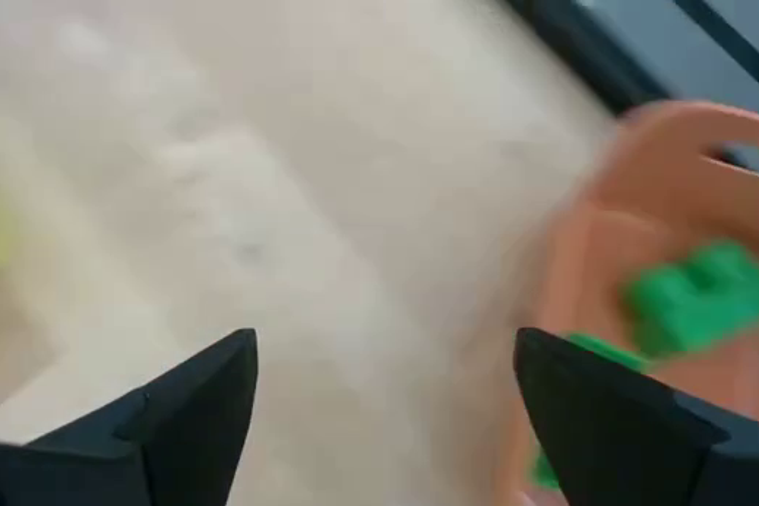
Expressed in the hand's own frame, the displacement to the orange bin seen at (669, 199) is 146 mm right, 7 mm up and 124 mm forward.
